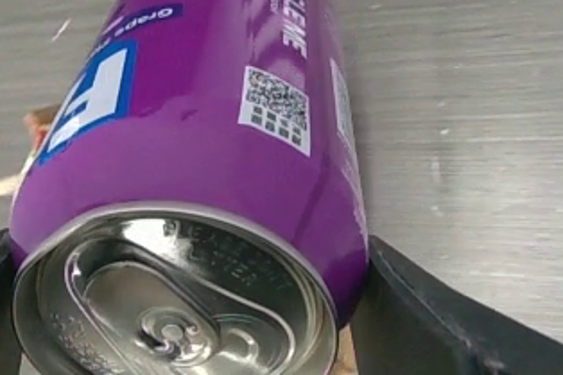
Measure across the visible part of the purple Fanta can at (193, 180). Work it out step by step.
True size: about 5.9 cm
Edge pixels: (53, 126), (367, 248)
Apparent size = sqrt((367 - 53)^2 + (248 - 126)^2) = 337 px
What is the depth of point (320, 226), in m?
0.11
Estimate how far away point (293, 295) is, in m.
0.11
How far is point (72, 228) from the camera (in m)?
0.11
